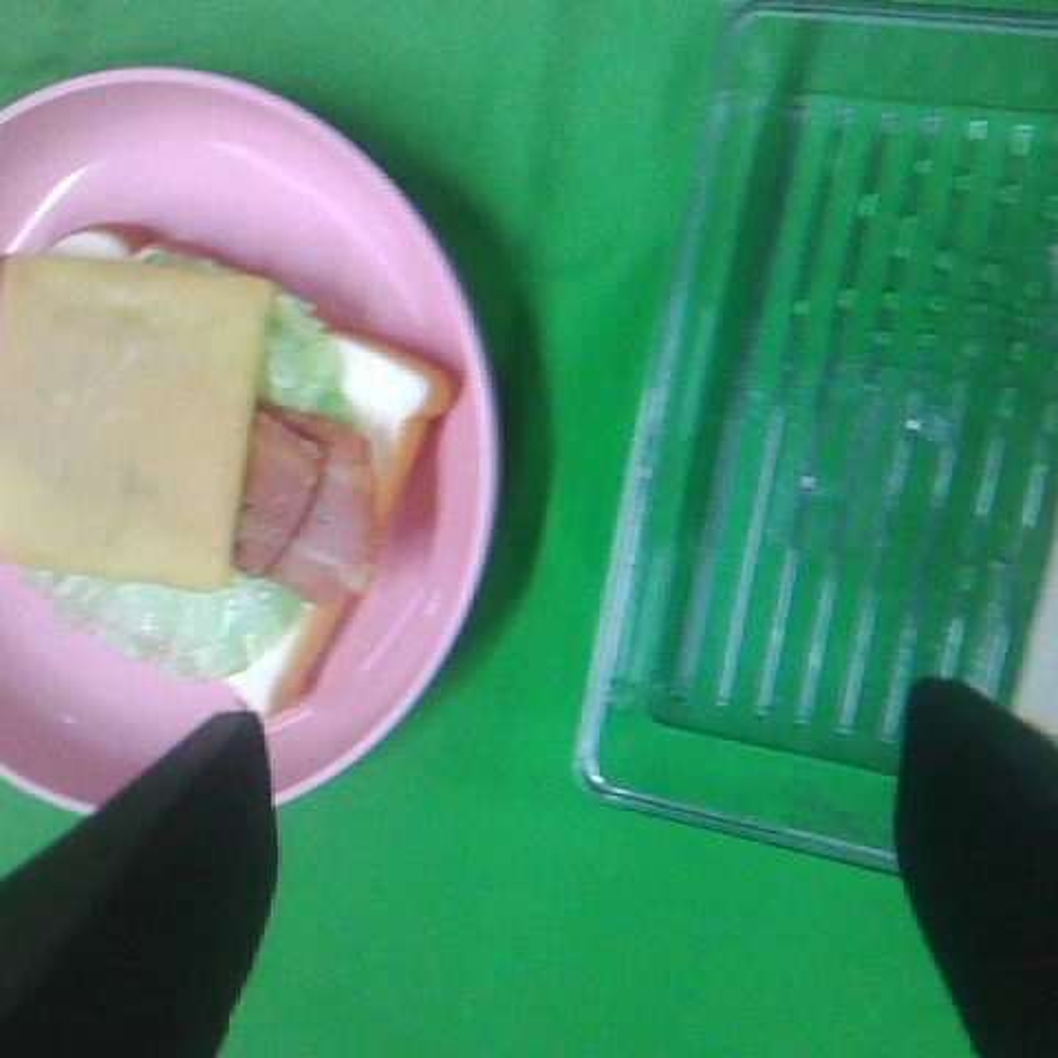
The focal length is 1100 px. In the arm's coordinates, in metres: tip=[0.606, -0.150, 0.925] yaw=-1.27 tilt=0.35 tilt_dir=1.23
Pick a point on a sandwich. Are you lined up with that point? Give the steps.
Sandwich: pixel (199, 450)
Going straight down, the gripper lands at: (743, 504)
Offset right in the image ≈ -0.144 m
Offset up in the image ≈ 0.013 m
Image right, in the arm's axes = (cos(yaw), sin(yaw)) = (cos(-1.27), sin(-1.27)) = (0.296, -0.955)
Image up, in the arm's axes = (-sin(yaw), cos(yaw)) = (0.955, 0.296)
Move = offset right × image right + offset up × image up = -0.144 × (0.296, -0.955) + 0.013 × (0.955, 0.296) = (-0.030, 0.141) m
New position = tip + move = (0.606, -0.150) + (-0.030, 0.141) = (0.576, -0.009) m
Distance to move = √((-0.030)² + 0.141²) = 0.144 m
Lined up (within 0.02 m)? 0.144 ≥ 0.02, so no
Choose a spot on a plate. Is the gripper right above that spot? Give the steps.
Plate: pixel (203, 159)
Going straight down, the gripper lands at: (743, 504)
Offset right in the image ≈ -0.158 m
Offset up in the image ≈ 0.093 m
Image right, in the arm's axes = (cos(yaw), sin(yaw)) = (cos(-1.27), sin(-1.27)) = (0.296, -0.955)
Image up, in the arm's axes = (-sin(yaw), cos(yaw)) = (0.955, 0.296)
Move = offset right × image right + offset up × image up = -0.158 × (0.296, -0.955) + 0.093 × (0.955, 0.296) = (0.042, 0.178) m
New position = tip + move = (0.606, -0.150) + (0.042, 0.178) = (0.648, 0.028) m
Distance to move = √(0.042² + 0.178²) = 0.183 m
Lined up (within 0.02 m)? 0.183 ≥ 0.02, so no
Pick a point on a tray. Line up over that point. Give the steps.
Tray: pixel (933, 186)
Going straight down, the gripper lands at: (743, 504)
Offset right in the image ≈ 0.043 m
Offset up in the image ≈ 0.083 m
Image right, in the arm's axes = (cos(yaw), sin(yaw)) = (cos(-1.27), sin(-1.27)) = (0.296, -0.955)
Image up, in the arm's axes = (-sin(yaw), cos(yaw)) = (0.955, 0.296)
Move = offset right × image right + offset up × image up = 0.043 × (0.296, -0.955) + 0.083 × (0.955, 0.296) = (0.092, -0.016) m
New position = tip + move = (0.606, -0.150) + (0.092, -0.016) = (0.698, -0.166) m
Distance to move = √(0.092² + (-0.016)²) = 0.093 m
Lined up to begin with (within 0.02 m)? 0.093 ≥ 0.02, so no
